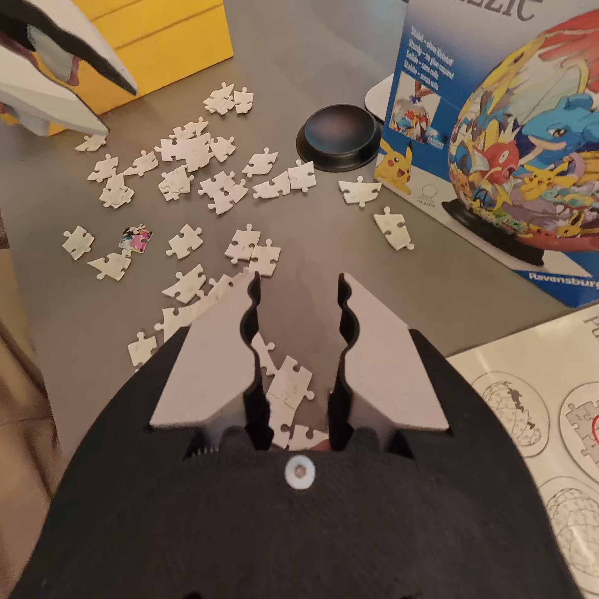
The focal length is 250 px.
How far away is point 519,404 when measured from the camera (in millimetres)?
169

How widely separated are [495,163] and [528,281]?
0.099 meters

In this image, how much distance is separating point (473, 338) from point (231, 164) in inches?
11.18

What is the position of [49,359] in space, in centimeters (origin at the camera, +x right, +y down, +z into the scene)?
(-21.6, 5.2, 21.7)

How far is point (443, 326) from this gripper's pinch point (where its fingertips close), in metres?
0.122

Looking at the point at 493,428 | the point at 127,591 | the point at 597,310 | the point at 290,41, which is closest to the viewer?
the point at 127,591

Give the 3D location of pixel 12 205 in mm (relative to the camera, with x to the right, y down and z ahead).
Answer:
(-328, -107, 287)

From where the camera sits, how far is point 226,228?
246 mm

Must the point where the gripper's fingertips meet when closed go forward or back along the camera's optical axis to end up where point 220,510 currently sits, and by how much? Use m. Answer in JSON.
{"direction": "back", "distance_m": 0.108}

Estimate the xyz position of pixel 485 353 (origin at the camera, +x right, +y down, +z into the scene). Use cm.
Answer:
(13.5, 3.9, 18.2)

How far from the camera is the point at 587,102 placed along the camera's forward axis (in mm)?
113

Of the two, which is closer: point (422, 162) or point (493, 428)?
point (493, 428)

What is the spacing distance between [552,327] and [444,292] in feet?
0.245

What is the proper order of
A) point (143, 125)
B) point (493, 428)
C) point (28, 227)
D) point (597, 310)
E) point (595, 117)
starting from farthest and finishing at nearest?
point (143, 125) → point (28, 227) → point (597, 310) → point (595, 117) → point (493, 428)

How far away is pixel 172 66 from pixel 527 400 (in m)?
0.505

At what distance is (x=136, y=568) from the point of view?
3.8 centimetres

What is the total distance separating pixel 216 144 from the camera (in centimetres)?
28.4

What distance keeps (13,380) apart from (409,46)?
0.423 meters

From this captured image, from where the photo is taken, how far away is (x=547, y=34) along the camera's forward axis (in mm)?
108

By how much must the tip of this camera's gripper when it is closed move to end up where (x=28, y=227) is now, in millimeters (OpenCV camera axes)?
(-295, -64, 121)

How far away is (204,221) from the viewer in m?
0.251

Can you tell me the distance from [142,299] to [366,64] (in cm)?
37.5

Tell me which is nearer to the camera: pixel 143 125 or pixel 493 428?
pixel 493 428

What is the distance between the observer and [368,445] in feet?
0.187

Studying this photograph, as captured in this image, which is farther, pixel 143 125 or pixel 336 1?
pixel 336 1

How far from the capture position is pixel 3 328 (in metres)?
0.262

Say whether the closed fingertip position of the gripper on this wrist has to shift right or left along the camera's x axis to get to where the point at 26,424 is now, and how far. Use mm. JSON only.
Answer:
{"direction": "left", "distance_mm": 248}
